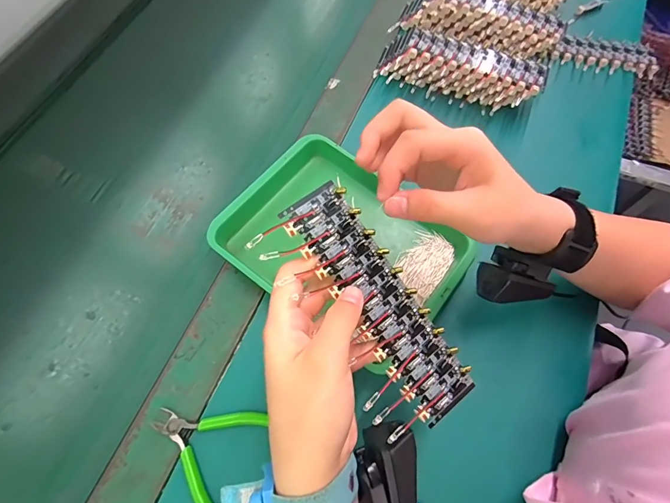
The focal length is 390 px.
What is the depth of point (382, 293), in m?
0.23
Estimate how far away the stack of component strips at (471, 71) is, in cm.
45.9
